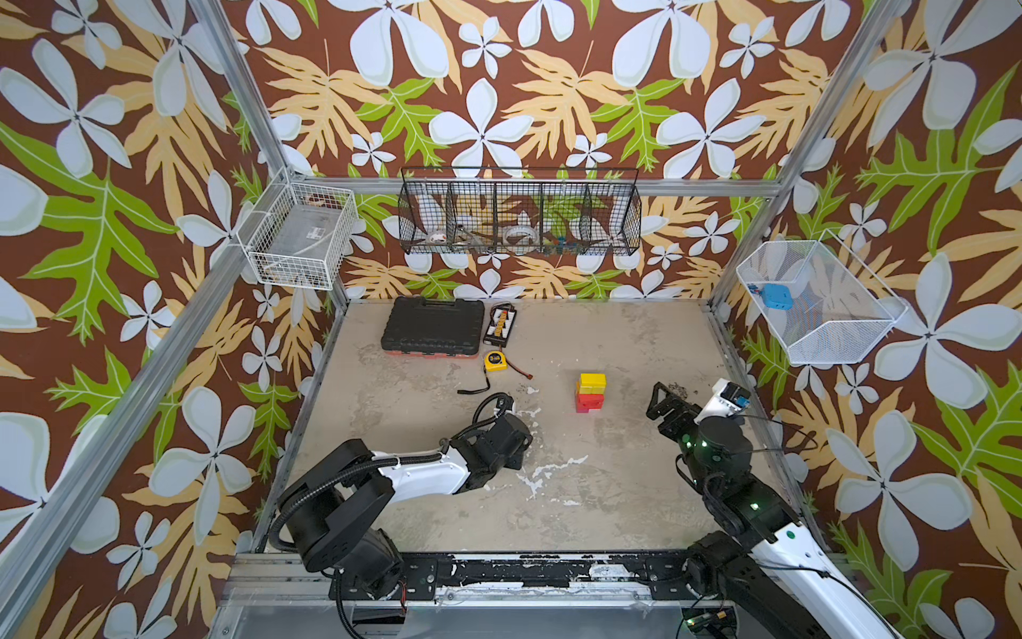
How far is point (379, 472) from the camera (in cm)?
48.2
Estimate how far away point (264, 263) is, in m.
0.77
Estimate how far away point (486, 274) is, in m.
1.19
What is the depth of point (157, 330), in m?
0.60
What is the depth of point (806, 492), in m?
0.90
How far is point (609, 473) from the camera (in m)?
0.89
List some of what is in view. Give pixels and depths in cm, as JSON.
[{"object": "black wire basket", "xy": [496, 210], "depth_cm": 98.6}, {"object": "black tool case", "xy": [421, 327], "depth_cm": 110.5}, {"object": "white wire basket", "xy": [298, 234], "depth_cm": 86.9}, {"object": "white mesh basket", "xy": [824, 305], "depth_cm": 83.0}, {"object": "yellow tape measure", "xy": [496, 361], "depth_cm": 106.1}, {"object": "blue object in basket", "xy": [775, 295], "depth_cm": 87.8}]
